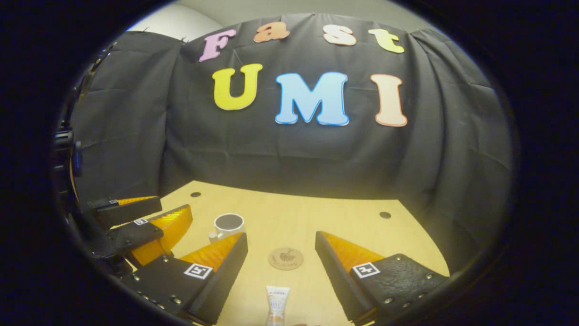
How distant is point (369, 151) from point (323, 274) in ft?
1.98

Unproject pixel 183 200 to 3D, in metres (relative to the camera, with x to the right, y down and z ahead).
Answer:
(-0.451, 0.179, 0.526)

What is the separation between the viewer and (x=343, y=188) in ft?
2.36

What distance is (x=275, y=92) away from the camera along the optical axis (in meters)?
0.69

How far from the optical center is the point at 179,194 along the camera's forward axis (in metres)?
0.56

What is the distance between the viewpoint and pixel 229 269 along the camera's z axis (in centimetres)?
7.6

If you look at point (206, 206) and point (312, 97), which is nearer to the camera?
point (206, 206)

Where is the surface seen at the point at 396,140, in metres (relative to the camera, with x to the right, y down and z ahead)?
(0.518, -0.127, 0.607)

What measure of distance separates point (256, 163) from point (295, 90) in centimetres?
46.7

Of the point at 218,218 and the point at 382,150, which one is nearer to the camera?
the point at 218,218

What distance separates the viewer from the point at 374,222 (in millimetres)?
471

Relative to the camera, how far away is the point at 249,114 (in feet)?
2.43

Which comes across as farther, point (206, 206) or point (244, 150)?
point (244, 150)

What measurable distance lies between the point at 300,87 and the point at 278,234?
709 mm

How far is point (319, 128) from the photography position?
689 mm

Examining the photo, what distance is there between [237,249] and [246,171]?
72.7 cm

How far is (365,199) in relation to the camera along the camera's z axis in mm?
703

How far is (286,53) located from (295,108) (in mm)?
382

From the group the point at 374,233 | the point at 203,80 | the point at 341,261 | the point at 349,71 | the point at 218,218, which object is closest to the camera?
the point at 341,261

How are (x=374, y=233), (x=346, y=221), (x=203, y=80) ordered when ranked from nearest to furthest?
(x=374, y=233) < (x=346, y=221) < (x=203, y=80)

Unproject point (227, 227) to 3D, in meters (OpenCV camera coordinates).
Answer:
(-0.168, 0.198, 0.361)

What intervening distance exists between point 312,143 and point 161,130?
1.04m

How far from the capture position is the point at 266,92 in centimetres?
70.1
